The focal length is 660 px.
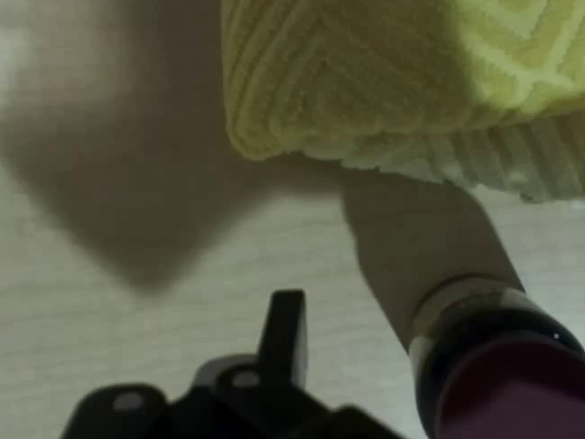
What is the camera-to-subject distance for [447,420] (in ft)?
0.475

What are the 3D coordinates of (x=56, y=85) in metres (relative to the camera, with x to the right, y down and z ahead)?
(-0.081, -0.046, 0.244)

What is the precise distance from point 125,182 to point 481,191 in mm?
125

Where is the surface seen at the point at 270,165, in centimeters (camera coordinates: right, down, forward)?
(-0.7, -1.9, 23.5)

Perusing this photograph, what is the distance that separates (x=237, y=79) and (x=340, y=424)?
0.132 m

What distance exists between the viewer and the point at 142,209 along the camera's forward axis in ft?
0.796

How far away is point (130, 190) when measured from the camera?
0.243 m

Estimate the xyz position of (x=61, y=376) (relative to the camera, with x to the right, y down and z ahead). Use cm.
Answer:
(-8.4, 5.8, 25.1)

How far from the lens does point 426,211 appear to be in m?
0.229

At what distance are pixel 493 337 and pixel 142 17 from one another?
0.164m

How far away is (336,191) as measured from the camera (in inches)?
9.16

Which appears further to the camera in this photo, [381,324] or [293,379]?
[381,324]

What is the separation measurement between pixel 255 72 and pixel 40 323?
0.126 metres

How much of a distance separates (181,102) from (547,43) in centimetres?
12.5

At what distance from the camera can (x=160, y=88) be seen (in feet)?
0.784

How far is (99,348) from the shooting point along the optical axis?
24.8 cm

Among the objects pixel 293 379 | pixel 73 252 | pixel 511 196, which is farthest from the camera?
pixel 73 252

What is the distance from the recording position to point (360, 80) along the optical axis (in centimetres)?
18.3

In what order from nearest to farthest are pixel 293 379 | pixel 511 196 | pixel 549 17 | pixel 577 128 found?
pixel 293 379, pixel 549 17, pixel 577 128, pixel 511 196

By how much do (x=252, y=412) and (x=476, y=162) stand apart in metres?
0.127

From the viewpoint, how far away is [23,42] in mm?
244

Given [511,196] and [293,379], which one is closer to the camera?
[293,379]
